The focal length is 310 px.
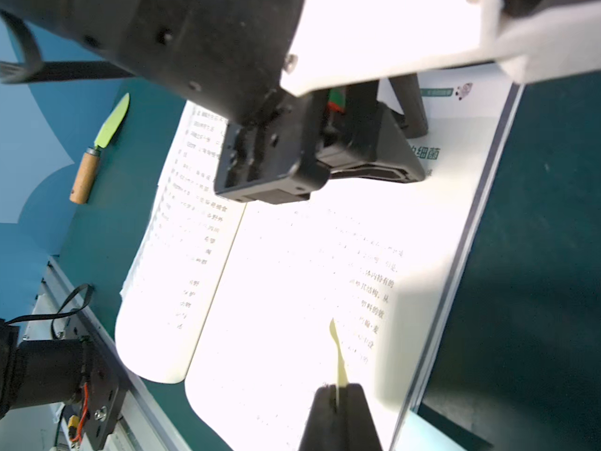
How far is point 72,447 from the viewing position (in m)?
0.371

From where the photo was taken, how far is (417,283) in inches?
6.43

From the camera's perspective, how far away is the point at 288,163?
9.7 centimetres

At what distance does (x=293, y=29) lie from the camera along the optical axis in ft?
0.313

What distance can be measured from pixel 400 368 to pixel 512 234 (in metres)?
0.084

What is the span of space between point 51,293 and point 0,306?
106 millimetres

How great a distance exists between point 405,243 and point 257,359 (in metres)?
0.129

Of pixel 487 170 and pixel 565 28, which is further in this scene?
pixel 487 170

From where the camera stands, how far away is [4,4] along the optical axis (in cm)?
8.4

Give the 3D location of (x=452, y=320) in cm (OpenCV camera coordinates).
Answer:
(7.6, 4.4, 15.0)

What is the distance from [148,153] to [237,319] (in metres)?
0.304

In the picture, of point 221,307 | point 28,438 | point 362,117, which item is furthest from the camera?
point 28,438

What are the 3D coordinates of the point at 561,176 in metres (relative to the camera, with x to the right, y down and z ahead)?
(0.121, -0.021, 0.135)

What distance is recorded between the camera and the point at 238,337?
0.793 feet

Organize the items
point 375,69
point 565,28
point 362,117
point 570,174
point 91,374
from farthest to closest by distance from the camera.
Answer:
point 91,374
point 570,174
point 362,117
point 375,69
point 565,28

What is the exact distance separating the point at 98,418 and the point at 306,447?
352mm

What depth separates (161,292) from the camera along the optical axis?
0.269m

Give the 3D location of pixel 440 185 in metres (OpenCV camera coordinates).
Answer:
(0.078, -0.021, 0.169)

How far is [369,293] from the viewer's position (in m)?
0.179

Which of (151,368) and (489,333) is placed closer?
(489,333)

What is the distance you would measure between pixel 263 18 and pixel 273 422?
20.4cm

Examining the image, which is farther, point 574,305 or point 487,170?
point 487,170

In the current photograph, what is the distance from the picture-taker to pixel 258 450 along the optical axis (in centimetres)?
20.3
